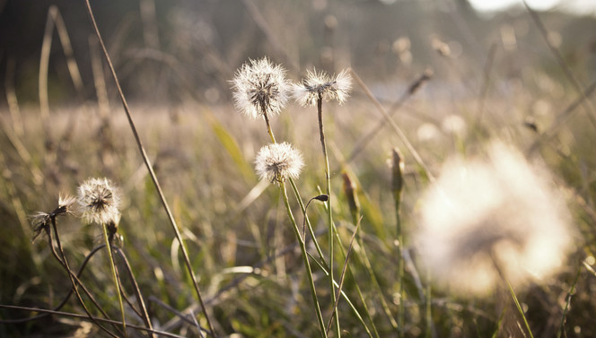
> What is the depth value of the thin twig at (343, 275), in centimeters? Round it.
~21cm
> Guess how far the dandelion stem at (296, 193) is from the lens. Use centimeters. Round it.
~20cm
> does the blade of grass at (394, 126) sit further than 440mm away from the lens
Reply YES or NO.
NO
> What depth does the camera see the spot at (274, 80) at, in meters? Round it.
~0.21m
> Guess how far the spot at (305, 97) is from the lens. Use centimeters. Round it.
~20cm
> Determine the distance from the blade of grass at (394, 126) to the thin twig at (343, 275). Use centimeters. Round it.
~12cm
